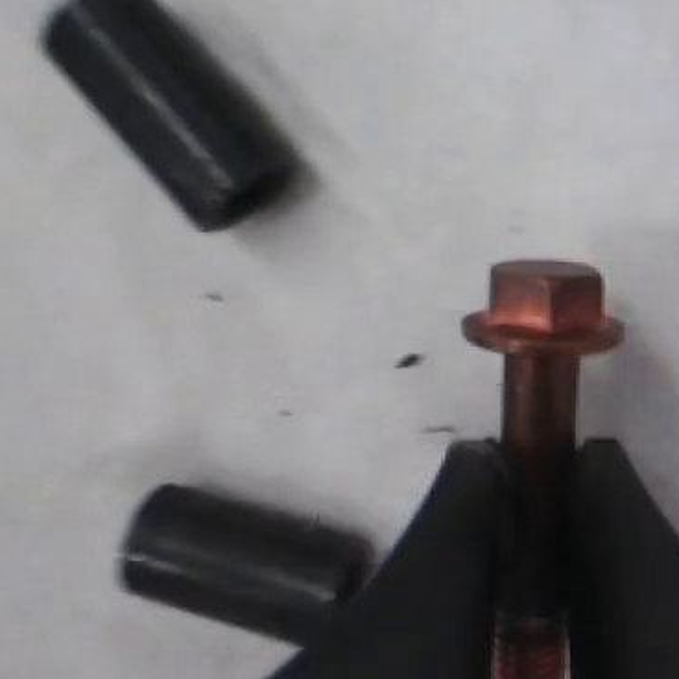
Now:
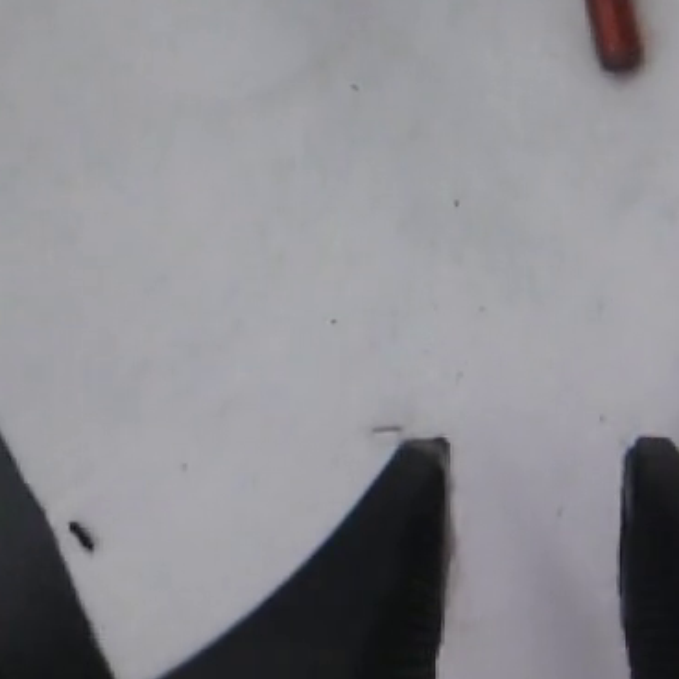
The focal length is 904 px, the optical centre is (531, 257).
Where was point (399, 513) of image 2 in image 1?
on the gripper
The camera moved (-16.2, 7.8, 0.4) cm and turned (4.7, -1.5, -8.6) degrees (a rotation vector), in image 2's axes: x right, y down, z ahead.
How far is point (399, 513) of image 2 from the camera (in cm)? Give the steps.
In image 1: it moves with the camera, so can't triangulate
Estimated depth ≈ 9.3 cm
